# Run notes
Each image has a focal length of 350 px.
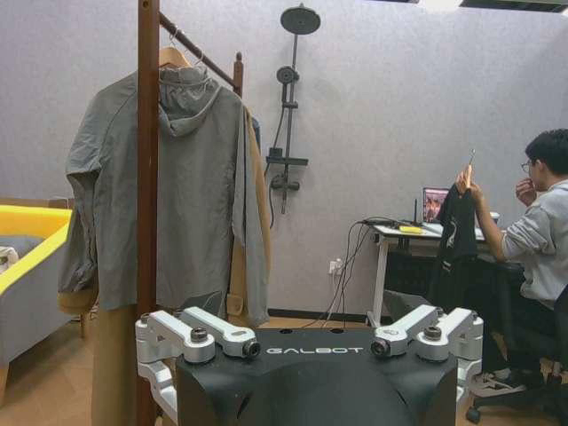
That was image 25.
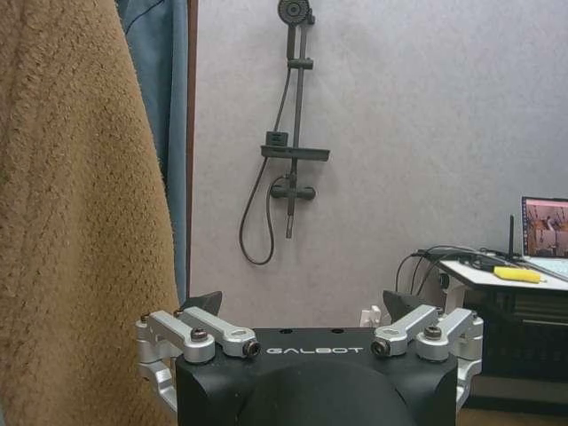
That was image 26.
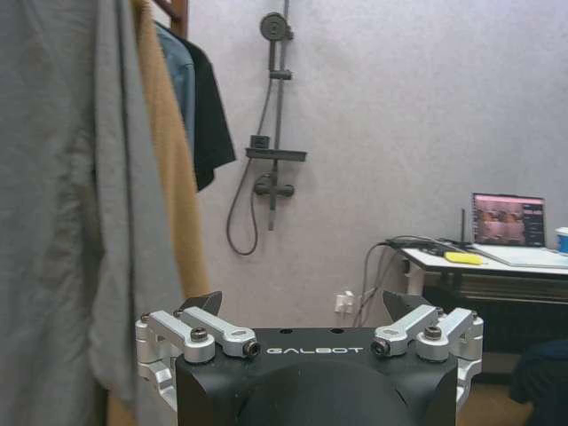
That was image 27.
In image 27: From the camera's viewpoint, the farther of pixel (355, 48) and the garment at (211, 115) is pixel (355, 48).
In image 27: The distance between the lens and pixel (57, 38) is 0.29 meters.
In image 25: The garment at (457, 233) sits 1.45 meters from the camera.
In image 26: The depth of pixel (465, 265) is 1.25 meters.
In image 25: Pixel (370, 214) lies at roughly 2.42 meters from the camera.
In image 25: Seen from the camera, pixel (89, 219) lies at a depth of 0.93 meters.
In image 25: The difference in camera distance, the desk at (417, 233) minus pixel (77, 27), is -0.39 meters.
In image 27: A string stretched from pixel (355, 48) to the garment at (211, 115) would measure 1.29 meters.
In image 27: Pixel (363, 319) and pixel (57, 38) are 1.71 meters apart.
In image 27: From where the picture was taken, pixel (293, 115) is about 1.67 meters away.
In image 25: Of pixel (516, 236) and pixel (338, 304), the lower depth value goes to pixel (516, 236).
